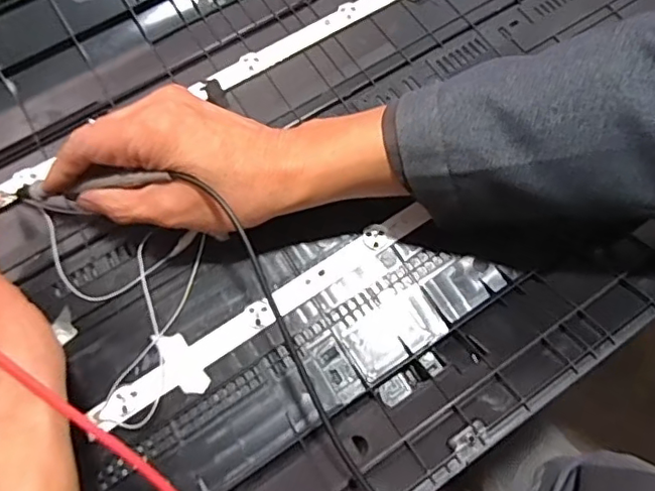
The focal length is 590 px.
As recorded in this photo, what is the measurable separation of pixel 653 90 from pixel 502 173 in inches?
3.11

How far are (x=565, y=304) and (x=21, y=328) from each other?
280 millimetres

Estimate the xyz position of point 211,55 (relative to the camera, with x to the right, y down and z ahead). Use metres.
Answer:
(-0.087, -0.144, 0.428)

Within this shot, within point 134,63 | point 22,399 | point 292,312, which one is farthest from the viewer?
point 134,63

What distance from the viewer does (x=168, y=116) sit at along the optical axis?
12.22 inches

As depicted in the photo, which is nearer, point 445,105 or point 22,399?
point 22,399

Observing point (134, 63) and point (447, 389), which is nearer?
point (447, 389)

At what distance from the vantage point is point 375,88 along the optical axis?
1.351ft

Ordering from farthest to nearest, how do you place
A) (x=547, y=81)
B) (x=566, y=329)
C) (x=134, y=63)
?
(x=134, y=63), (x=566, y=329), (x=547, y=81)

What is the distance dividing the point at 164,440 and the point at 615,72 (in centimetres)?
30.5

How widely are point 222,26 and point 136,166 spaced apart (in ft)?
0.558

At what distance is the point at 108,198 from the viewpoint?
34.0 centimetres

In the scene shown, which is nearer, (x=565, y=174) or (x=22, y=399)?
(x=22, y=399)

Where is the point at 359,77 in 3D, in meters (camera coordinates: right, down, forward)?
(0.023, -0.125, 0.416)

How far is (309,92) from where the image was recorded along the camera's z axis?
41.5cm

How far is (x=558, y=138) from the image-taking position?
0.280 meters

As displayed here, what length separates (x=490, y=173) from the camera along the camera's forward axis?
297 millimetres

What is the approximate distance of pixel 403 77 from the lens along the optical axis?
0.414 metres

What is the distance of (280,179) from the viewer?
12.79 inches

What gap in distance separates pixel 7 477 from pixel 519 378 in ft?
0.788

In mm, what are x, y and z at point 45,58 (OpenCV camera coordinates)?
(-205, -138, 418)

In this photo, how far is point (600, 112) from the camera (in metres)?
0.270

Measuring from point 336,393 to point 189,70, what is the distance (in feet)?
0.815
